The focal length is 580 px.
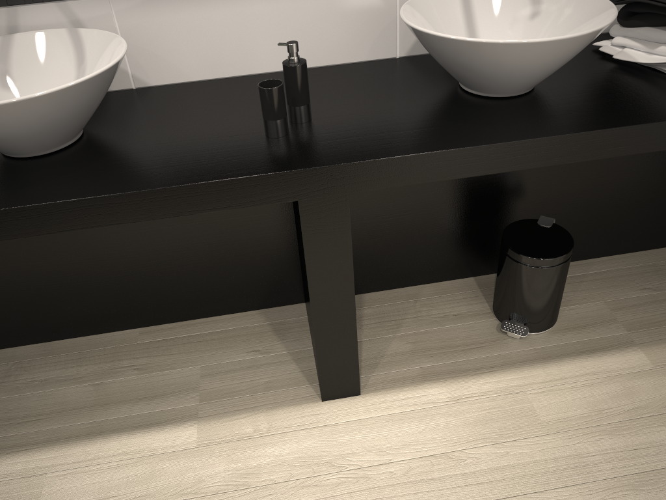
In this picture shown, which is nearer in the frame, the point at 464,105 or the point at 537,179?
the point at 464,105

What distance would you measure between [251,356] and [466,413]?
29.3 inches

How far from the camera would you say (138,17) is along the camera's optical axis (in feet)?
5.63

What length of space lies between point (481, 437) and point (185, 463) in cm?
87

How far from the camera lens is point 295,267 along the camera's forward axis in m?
2.11

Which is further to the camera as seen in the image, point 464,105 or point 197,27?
point 197,27

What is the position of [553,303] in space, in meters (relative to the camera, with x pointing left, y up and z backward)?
(-0.74, -0.24, -1.93)

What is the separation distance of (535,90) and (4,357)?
2005mm

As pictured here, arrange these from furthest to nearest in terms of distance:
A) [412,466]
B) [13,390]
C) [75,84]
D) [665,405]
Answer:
[13,390] > [665,405] > [412,466] > [75,84]

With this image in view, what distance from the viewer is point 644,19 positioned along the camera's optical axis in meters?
1.73

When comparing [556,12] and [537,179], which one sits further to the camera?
[537,179]

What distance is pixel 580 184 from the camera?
209 cm

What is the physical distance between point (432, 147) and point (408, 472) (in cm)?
91

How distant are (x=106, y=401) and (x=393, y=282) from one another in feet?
3.58

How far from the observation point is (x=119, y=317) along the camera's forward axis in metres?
2.12

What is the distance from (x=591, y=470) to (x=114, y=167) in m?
1.50

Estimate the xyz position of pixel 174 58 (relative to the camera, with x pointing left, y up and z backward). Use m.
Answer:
(0.49, 0.54, -1.80)

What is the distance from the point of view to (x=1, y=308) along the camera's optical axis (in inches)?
79.3

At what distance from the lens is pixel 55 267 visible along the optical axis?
1950mm

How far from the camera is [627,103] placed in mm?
1510

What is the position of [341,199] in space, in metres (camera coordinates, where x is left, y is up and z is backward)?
(-0.02, 0.08, -1.41)

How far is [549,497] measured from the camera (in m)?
1.54

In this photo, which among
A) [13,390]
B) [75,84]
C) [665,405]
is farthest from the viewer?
[13,390]
